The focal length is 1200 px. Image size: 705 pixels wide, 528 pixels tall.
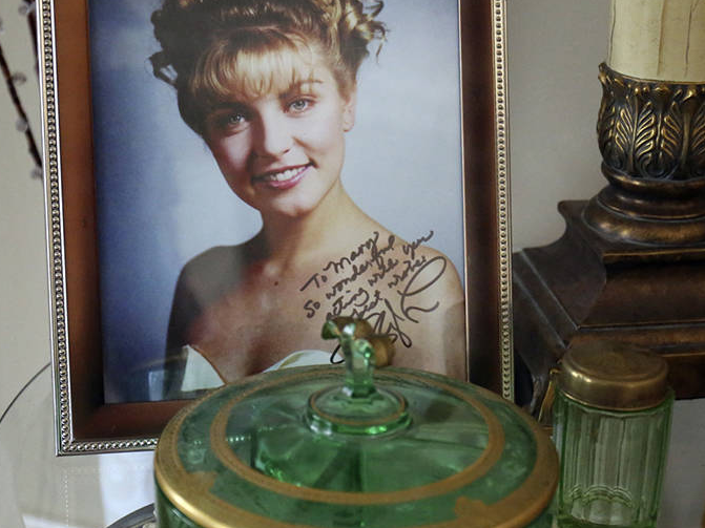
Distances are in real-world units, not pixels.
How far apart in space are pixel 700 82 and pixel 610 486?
24 centimetres

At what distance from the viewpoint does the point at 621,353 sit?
2.04 feet

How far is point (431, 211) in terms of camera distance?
28.7 inches

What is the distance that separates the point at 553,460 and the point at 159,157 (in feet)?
0.97

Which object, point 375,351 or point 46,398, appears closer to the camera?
point 375,351

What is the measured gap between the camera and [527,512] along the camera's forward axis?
520 mm

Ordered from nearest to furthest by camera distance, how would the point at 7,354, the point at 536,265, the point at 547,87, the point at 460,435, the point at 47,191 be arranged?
the point at 460,435, the point at 47,191, the point at 536,265, the point at 547,87, the point at 7,354

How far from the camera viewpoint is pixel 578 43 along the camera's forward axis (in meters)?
0.95

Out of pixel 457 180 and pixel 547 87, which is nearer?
pixel 457 180

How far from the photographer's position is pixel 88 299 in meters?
0.70

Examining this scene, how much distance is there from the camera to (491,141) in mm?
726

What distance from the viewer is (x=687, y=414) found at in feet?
2.53

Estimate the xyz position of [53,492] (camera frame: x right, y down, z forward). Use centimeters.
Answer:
(-18, 14, 73)

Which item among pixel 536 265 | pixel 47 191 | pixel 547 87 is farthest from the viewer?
pixel 547 87

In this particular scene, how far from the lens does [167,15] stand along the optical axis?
0.69 metres

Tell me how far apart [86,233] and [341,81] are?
17 cm

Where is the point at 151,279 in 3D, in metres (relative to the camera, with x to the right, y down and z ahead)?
(-0.12, 0.01, 0.71)

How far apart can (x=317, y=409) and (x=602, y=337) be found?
219mm

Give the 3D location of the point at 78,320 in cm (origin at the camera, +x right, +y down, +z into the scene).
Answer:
(-16, 3, 69)

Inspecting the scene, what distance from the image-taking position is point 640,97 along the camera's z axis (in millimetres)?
711

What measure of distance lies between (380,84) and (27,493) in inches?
13.0

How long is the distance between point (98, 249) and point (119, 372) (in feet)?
0.24

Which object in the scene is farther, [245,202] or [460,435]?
[245,202]
